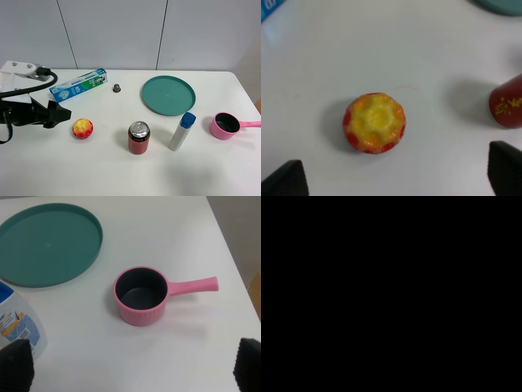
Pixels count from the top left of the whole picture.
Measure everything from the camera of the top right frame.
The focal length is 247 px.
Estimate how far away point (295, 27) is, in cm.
32.5
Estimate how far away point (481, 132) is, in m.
0.328
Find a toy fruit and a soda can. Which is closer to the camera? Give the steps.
Toy fruit: at (374, 122), depth ≈ 24.0 cm
Soda can: at (507, 102), depth ≈ 30.3 cm
Comparison: 24.0 < 30.3
Answer: toy fruit
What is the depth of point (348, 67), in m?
0.321
